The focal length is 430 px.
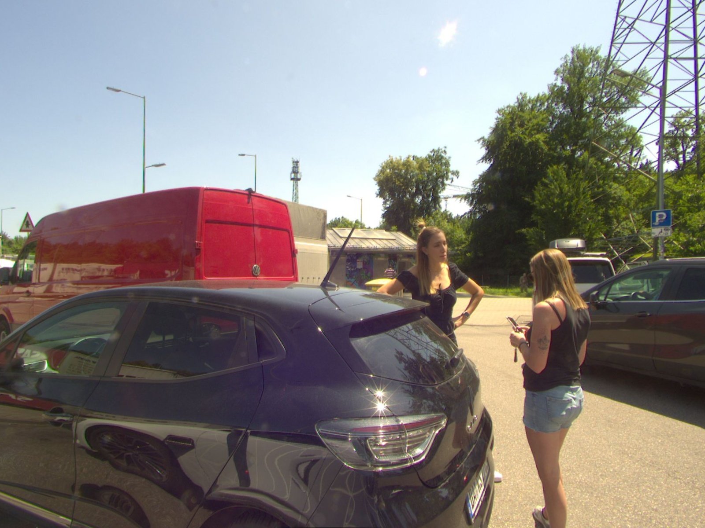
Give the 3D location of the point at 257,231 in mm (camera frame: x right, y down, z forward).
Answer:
(-1232, -400, 5550)

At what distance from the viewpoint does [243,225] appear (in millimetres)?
5345

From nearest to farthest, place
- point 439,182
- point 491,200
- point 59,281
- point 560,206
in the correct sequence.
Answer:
point 59,281
point 560,206
point 491,200
point 439,182

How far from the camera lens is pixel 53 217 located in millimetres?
6936

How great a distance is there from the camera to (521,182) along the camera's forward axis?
175ft

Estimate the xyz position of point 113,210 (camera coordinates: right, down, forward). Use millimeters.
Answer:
(-3334, -716, 5857)

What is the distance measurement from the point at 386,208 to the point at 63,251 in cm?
5946

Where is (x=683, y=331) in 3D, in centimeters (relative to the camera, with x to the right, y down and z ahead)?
(371, 74, 507)

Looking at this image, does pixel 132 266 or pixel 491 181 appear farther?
pixel 491 181

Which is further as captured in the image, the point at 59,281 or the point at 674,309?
the point at 59,281

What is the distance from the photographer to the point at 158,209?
205 inches

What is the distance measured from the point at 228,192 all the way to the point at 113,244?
1925 millimetres

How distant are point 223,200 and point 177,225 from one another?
60cm

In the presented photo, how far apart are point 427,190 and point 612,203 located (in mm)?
22952

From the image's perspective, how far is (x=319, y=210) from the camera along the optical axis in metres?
9.34

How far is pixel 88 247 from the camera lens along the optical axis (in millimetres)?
6112

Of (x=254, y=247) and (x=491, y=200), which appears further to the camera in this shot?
(x=491, y=200)

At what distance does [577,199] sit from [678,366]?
30964 mm

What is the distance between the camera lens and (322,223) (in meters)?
9.45

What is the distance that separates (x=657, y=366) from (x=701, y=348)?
0.54m

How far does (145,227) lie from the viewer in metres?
5.38

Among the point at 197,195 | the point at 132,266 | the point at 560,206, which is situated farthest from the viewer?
the point at 560,206

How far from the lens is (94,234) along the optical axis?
6.06m
